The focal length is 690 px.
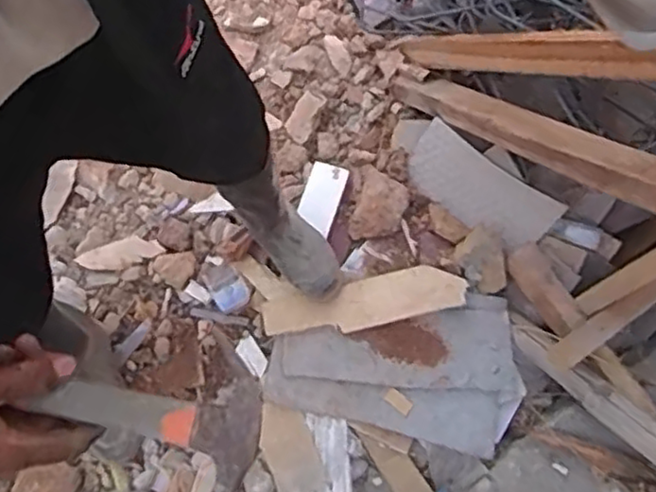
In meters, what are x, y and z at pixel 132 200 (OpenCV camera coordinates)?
(-0.379, -0.089, 1.334)

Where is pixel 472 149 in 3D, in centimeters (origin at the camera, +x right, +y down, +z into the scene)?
(27.0, -18.2, 128.7)

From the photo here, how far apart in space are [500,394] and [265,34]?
849 mm

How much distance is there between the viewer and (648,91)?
1149mm

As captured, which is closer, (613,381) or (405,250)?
(613,381)

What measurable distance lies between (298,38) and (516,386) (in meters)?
0.811

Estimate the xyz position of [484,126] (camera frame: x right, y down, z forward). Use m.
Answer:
(0.268, -0.205, 1.175)

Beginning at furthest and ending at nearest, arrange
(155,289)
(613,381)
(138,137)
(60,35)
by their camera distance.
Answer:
(155,289) → (613,381) → (138,137) → (60,35)

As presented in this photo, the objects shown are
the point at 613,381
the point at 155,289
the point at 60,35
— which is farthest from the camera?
the point at 155,289

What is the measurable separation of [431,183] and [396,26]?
0.313 metres

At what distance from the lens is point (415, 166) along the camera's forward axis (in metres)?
1.344

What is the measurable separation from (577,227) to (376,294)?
0.375 metres

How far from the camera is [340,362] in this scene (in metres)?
1.205

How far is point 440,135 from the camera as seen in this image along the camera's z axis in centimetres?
131.4

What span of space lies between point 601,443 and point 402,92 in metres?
0.750

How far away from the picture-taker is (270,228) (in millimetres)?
1166

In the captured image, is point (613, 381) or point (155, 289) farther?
point (155, 289)

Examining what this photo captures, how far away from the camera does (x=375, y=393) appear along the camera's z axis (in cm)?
119.0

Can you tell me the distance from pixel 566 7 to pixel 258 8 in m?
0.642

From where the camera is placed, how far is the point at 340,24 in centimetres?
142.6

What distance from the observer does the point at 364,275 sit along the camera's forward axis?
50.76 inches

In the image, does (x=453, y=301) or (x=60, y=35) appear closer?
(x=60, y=35)

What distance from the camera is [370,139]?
54.50 inches
